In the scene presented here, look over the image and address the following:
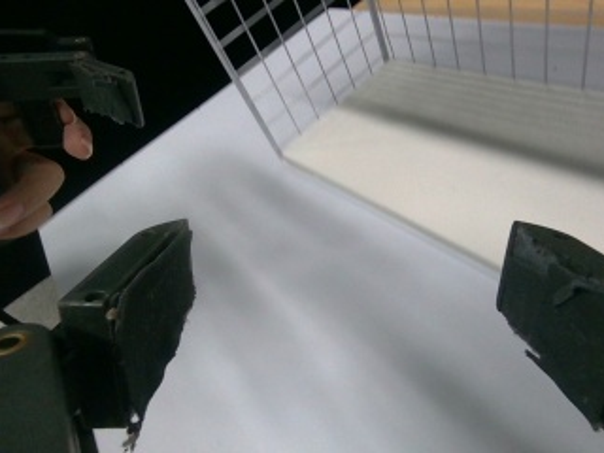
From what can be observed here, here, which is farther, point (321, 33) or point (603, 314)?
point (321, 33)

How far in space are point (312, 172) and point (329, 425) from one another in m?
0.20

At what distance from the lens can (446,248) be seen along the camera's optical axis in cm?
26.0

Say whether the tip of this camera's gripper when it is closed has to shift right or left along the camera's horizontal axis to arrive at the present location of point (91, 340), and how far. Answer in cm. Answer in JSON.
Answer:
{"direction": "left", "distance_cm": 4.2}

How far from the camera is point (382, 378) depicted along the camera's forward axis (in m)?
0.23

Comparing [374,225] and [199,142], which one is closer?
[374,225]

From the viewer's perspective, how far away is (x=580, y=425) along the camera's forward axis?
178 millimetres

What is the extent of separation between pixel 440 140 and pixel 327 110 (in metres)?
0.15

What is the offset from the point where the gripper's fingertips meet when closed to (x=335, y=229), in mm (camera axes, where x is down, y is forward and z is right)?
(-4, 201, 15)

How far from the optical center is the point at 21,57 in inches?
7.50

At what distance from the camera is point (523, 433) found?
0.604ft

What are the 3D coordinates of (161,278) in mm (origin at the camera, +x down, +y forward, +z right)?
(10, 78, -27)

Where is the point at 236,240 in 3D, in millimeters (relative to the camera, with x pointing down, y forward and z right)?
(12, 349, -55)

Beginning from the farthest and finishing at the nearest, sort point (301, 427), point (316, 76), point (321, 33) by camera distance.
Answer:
1. point (321, 33)
2. point (316, 76)
3. point (301, 427)

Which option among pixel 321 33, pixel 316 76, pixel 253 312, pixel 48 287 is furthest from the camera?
pixel 48 287

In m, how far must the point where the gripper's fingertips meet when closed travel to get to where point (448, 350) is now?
0.14

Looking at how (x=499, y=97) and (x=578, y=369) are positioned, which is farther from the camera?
(x=499, y=97)

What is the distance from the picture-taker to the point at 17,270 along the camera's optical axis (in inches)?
52.00

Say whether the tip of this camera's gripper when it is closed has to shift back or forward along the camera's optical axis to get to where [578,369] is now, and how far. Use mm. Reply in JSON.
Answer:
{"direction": "back", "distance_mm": 41}

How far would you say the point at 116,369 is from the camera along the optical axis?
6.5 centimetres

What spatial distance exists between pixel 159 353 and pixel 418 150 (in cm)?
27.4

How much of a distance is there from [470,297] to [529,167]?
0.10 m

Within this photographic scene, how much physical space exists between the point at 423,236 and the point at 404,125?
0.11m

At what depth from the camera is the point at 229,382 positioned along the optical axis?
0.858ft

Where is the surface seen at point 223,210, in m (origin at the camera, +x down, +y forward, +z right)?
(-0.015, 0.384, -0.073)

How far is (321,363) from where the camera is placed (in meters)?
0.25
